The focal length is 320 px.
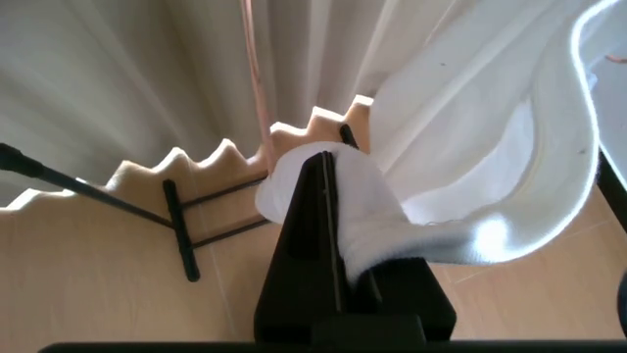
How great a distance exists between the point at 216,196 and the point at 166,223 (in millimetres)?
242

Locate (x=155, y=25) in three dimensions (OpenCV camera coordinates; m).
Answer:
(-0.317, -0.305, 0.662)

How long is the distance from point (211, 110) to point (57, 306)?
2.906 feet

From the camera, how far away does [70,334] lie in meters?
1.102

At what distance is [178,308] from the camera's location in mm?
1152

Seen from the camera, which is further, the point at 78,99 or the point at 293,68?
the point at 293,68

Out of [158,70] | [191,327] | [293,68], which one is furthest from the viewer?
[191,327]

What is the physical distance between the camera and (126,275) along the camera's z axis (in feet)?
3.859

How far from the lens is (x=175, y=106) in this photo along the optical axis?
0.922 metres

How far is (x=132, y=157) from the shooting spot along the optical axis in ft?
3.786

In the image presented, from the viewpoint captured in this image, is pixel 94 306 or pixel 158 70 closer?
pixel 158 70

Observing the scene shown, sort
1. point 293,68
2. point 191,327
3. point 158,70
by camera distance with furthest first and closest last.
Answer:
1. point 191,327
2. point 293,68
3. point 158,70

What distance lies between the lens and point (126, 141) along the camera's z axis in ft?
3.415

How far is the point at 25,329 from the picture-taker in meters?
1.103

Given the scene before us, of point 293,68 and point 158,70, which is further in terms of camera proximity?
point 293,68

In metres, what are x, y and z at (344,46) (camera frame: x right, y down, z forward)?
(0.104, -0.384, 0.969)

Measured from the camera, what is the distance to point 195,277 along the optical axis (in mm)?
1170

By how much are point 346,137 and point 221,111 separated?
545mm

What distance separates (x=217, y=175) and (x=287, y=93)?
1.499 ft

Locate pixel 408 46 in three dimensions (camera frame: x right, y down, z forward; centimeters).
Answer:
(32.7, -42.6, 107.4)

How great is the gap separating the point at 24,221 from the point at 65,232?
165mm

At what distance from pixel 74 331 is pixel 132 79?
0.917 metres

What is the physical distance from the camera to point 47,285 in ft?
3.783
